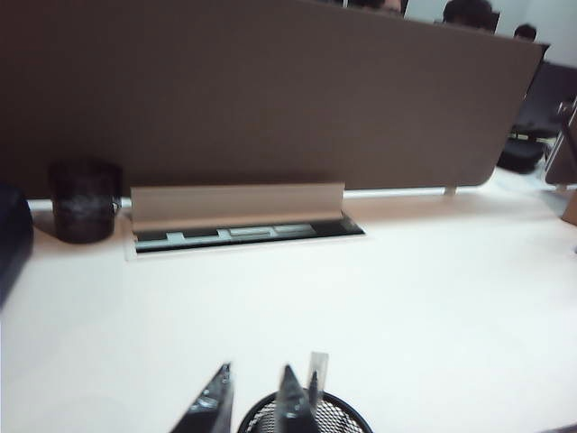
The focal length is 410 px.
**Question:** How far is the small dark cup at (84, 199) from me, looking through this camera?
**Answer:** Approximately 53.8 centimeters

**Question:** What's the z-distance of the spot at pixel (64, 375) from the camera?
**Answer:** Approximately 37.5 centimeters

**Question:** Under 90 centimeters from the camera, the spot at pixel (83, 148)? (yes/no)
**Answer:** Yes

**Question:** What distance separates the spot at pixel (540, 126) from the camera?
**Answer:** Approximately 139.9 centimeters

**Question:** Which is closer to where the photo was taken from, the spot at pixel (40, 336) or the spot at pixel (190, 418)?
**Answer:** The spot at pixel (190, 418)

